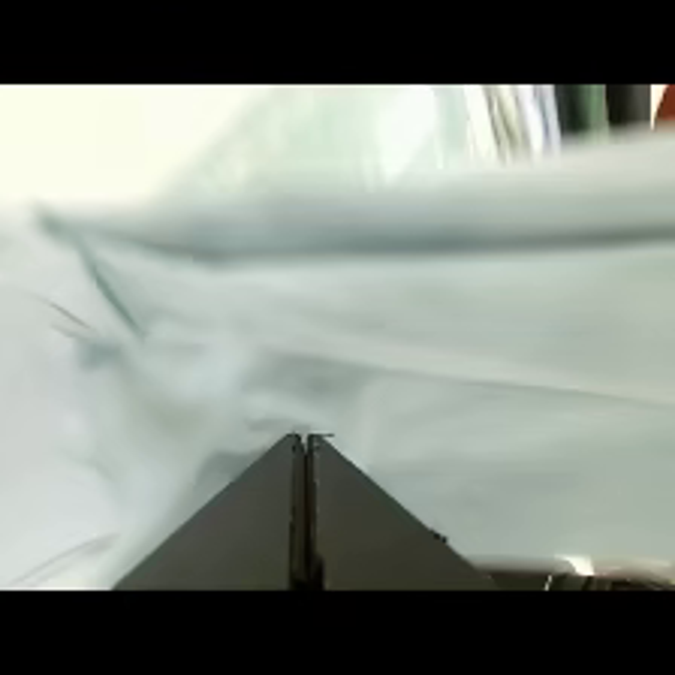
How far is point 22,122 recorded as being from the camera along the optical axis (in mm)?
243

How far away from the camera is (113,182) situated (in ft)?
0.894

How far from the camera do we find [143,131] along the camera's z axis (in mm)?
285

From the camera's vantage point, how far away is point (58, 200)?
25.4cm

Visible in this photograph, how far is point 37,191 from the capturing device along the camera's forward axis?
248mm

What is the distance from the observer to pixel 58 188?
0.835 feet

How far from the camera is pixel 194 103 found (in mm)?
303
